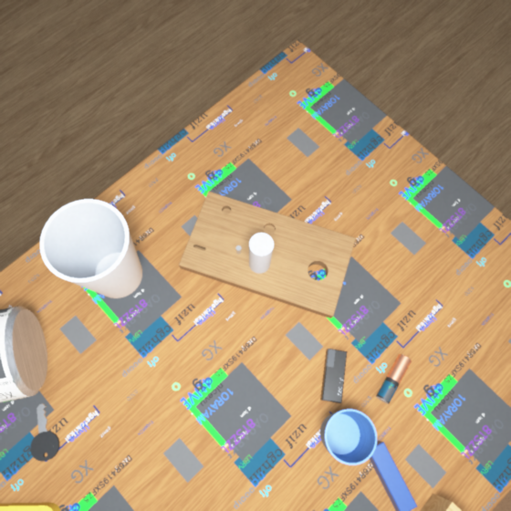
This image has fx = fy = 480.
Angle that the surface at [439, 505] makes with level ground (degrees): 90
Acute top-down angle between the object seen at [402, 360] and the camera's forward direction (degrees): 29
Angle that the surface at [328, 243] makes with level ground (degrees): 0
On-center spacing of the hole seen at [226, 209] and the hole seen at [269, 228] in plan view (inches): 2.1
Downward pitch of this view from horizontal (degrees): 72
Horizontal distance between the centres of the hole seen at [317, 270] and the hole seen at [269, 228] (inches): 2.7
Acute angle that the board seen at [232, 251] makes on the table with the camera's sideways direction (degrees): 19
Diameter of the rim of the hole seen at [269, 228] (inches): 0.5
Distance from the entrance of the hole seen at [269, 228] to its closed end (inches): 0.2
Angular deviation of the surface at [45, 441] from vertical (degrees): 90
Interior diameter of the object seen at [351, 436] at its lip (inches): 1.7
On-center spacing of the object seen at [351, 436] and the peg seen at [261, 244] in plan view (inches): 7.5
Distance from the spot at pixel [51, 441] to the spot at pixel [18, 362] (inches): 3.8
